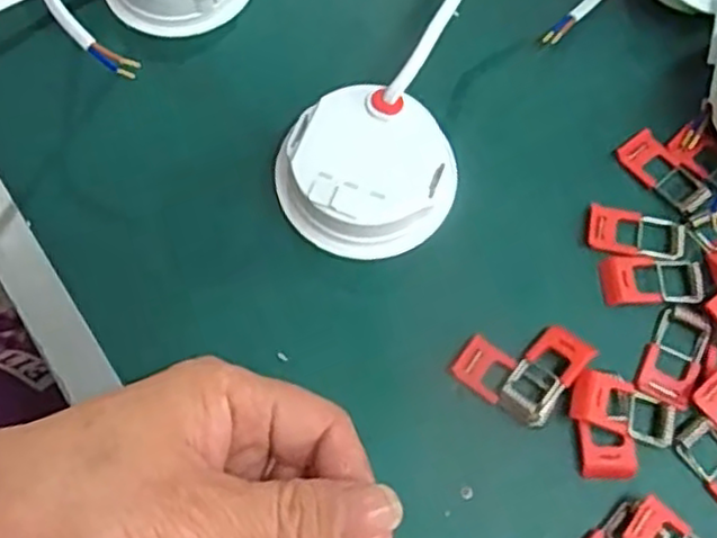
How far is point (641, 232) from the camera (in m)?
0.305
